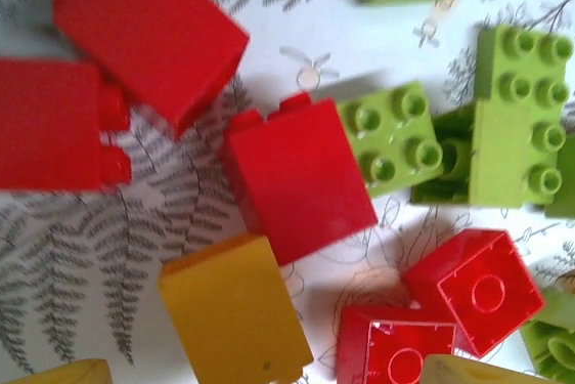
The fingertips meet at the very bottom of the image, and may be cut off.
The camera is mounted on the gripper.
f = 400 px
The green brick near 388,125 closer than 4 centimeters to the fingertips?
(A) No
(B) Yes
A

